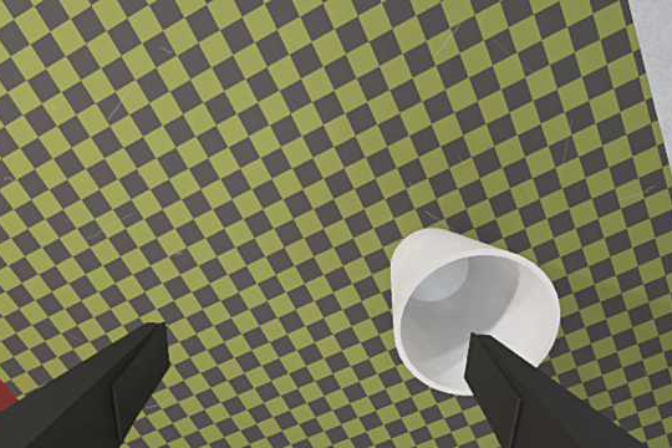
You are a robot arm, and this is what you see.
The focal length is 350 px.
the cup at [466, 305] depth along approach from the jaw tips: 12.4 cm
the spot at pixel [187, 208] depth along approach from the jaw tips: 14.5 cm
the spot at pixel [668, 385] depth along approach from the jaw tips: 14.4 cm
the spot at pixel [317, 24] depth along approach from the jaw tips: 14.4 cm
the cup at [466, 305] left-right relation to gripper: right
TCP correction for the spot at pixel [187, 208]: 9.6 cm to the left, then 1.4 cm up
gripper lateral delta to the spot at pixel [668, 385]: 27.9 cm to the right
